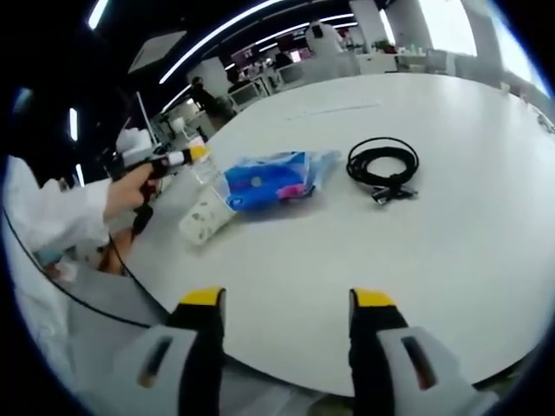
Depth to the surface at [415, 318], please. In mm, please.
Its depth is about 103 millimetres.
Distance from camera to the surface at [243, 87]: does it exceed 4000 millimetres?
no
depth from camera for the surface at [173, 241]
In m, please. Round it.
0.32 metres, roughly.
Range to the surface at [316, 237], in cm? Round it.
The surface at [316, 237] sits about 20 centimetres away.
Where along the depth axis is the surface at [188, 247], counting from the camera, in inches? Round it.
11 inches or so.
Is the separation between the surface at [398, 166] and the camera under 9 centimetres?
no
